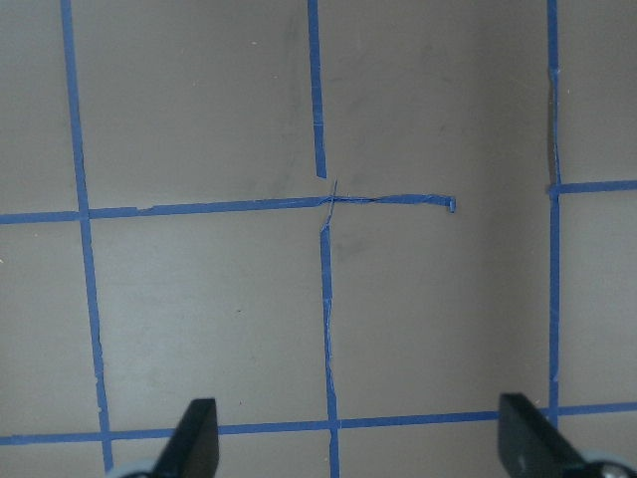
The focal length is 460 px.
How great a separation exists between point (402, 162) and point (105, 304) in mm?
342

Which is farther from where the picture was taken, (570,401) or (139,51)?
(570,401)

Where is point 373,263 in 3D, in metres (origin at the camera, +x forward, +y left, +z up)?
(0.481, -0.056, -0.023)

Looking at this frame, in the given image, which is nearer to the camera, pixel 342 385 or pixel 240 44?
pixel 240 44

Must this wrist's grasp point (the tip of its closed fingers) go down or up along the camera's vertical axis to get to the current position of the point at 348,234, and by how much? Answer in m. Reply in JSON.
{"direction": "up", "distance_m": 0.065}

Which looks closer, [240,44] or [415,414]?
[240,44]

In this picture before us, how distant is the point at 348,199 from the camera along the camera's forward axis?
0.47 meters

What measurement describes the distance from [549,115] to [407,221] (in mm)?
179

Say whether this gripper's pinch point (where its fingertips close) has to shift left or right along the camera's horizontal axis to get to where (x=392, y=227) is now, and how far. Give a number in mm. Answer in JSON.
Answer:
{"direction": "right", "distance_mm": 63}

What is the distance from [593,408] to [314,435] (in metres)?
0.30

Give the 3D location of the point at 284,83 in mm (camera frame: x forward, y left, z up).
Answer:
(462, 36, 158)

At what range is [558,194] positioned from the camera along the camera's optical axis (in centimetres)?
47.4

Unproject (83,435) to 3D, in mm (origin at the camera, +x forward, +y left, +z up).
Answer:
(497, 255, -210)

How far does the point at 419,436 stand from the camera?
19.66 inches

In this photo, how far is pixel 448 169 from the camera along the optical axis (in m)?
0.47

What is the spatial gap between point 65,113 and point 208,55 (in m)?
0.16

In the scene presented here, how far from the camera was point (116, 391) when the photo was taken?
19.38 inches

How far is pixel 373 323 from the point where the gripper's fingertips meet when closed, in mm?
331

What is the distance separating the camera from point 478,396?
1.625ft

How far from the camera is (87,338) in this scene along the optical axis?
1.596 ft

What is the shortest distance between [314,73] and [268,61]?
0.154 ft

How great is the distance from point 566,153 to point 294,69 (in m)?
0.29

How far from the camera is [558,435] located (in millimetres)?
118

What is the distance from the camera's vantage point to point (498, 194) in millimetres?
474

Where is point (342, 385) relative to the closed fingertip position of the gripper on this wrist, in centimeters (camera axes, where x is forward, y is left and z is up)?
(33.3, -1.3, -9.7)
